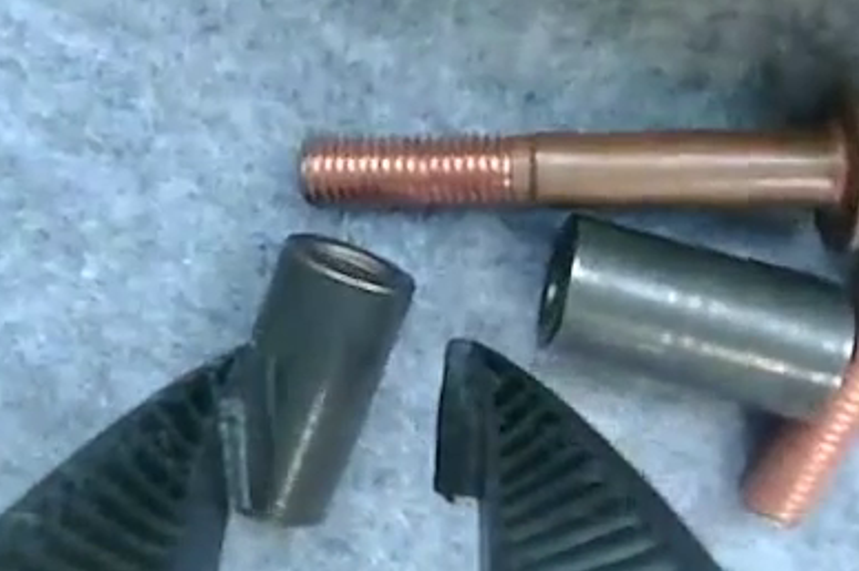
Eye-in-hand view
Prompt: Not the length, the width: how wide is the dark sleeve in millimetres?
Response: 16 mm.

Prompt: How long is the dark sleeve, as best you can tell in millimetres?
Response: 34 mm.

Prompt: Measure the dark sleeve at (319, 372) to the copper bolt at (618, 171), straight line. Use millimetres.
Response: 44 mm.

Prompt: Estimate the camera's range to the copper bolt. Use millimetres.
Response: 123 mm.

